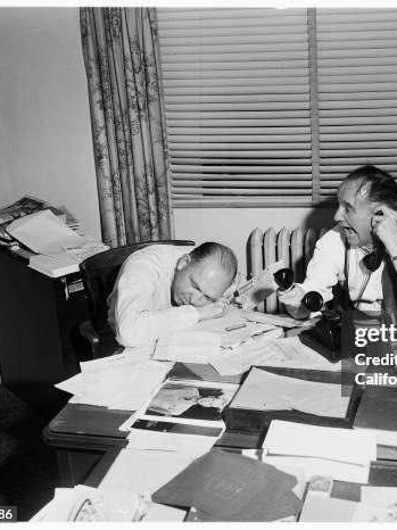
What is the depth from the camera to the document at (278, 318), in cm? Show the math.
Opposite edges: (240, 313), (306, 324)
Real span across the view ≈ 23.3 cm
Span in the image = sqrt((306 - 240)^2 + (324 - 313)^2) = 67 px
Focal length ≈ 630 px
Depth = focal length * real span / span in the image = 630 * 23.3 / 67 = 219.1 cm
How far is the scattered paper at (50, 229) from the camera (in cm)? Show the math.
Opposite edges: (5, 228), (86, 240)
Real span across the view ≈ 38.1 cm
Span in the image = sqrt((86 - 5)^2 + (240 - 228)^2) = 82 px
Depth = focal length * real span / span in the image = 630 * 38.1 / 82 = 292.7 cm
